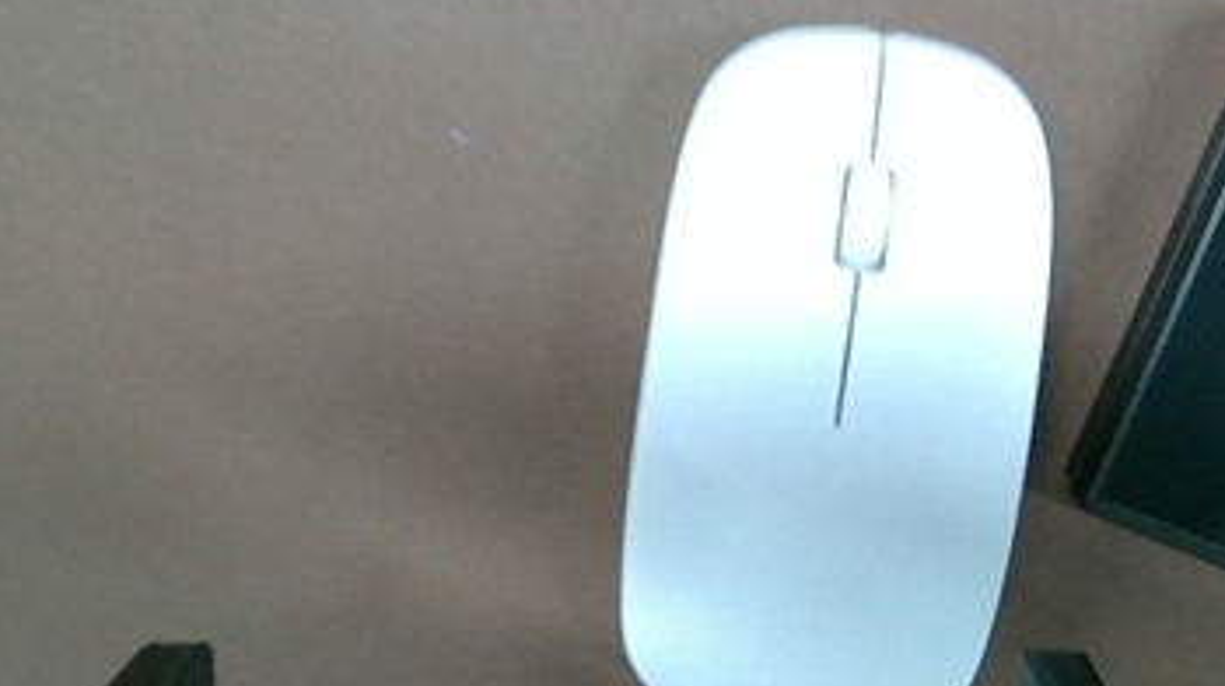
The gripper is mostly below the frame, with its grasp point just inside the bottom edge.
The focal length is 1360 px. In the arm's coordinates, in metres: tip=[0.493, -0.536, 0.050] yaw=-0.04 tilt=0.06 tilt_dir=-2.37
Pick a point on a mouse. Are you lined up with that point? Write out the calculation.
Mouse: pixel (852, 278)
Spot straight below the gripper: (646, 545)
Gap right in the picture ≈ 0.030 m
Gap up in the picture ≈ 0.041 m
Picture right, in the arm's axes = (cos(yaw), sin(yaw)) = (cos(-0.04), sin(-0.04)) = (0.999, -0.040)
Picture up, in the arm's axes = (-sin(yaw), cos(yaw)) = (0.040, 0.999)
Move = gap right * picture right + gap up * picture up = 0.030 * (0.999, -0.040) + 0.041 * (0.040, 0.999) = (0.032, 0.040) m
Target = tip + move = (0.493, -0.536) + (0.032, 0.040) = (0.525, -0.496) m
Distance to move = sqrt(0.032^2 + 0.040^2) = 0.051 m
Lined up (within 0.02 m)? 0.051 >= 0.02, so no
